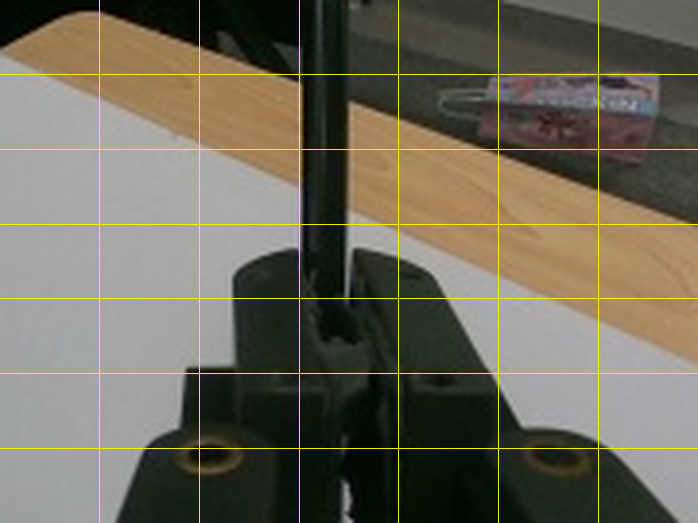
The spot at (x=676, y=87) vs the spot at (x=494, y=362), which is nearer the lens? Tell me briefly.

The closer one is the spot at (x=494, y=362).

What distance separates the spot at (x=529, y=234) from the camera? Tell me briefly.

Its depth is about 15.8 inches.

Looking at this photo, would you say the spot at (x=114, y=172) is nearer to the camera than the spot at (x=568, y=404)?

No.

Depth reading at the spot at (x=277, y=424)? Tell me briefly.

I'd estimate 3.1 inches.

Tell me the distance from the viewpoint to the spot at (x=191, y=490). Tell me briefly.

I'd say 2.6 inches.

